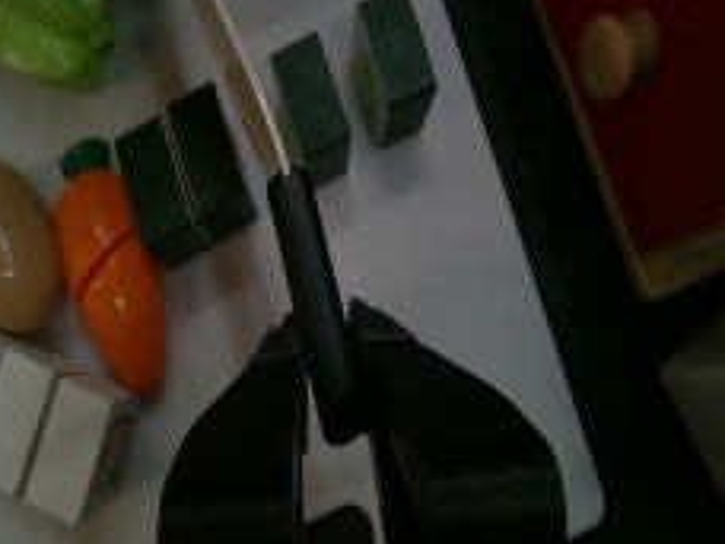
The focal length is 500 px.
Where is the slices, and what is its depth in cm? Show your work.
Pixel: (310, 103)
Edges: (288, 116), (340, 103)
Size in the image = √((340 − 288)² + (116 − 103)²) = 54 px
Physical size ≈ 2.2 cm
Distance = focal length × physical size ÷ size in the image = 500 × 2.2 ÷ 54 = 20.4 cm
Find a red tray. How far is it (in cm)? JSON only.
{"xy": [650, 30], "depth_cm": 19.0}
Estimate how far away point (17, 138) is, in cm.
25.5
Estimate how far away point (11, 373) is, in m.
0.199
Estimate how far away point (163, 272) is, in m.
0.245
